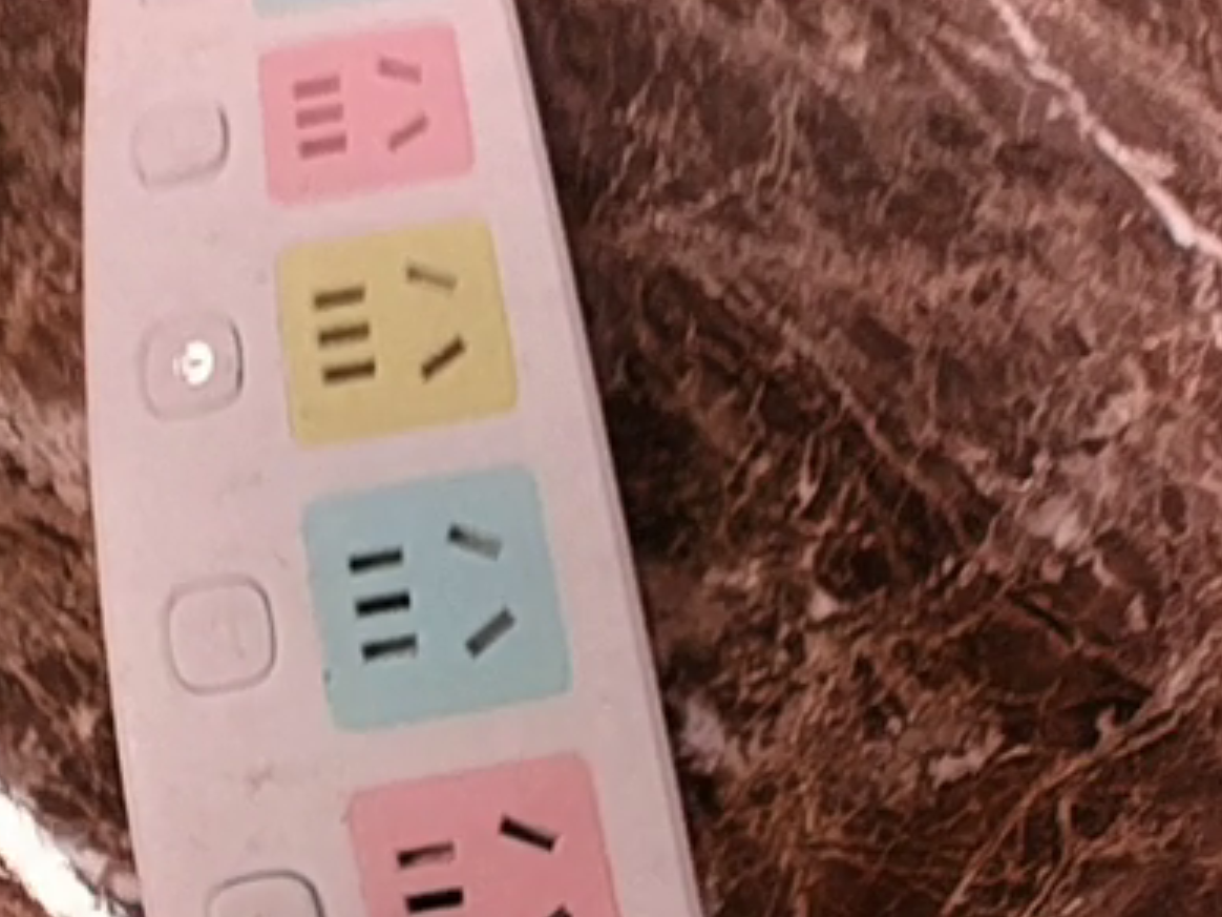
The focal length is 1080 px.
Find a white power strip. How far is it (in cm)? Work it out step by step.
Position in the image: (411, 842)
Edge pixels: (110, 648), (626, 544)
Span in pixels = √((626 - 110)² + (648 - 544)²) = 526 px
Physical span ≈ 7.6 cm
Depth = focal length · physical span / span in pixels = 1080 · 7.6 / 526 = 15.6 cm
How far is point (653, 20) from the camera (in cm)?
20.5
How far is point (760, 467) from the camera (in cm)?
18.9
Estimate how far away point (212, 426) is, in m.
0.152
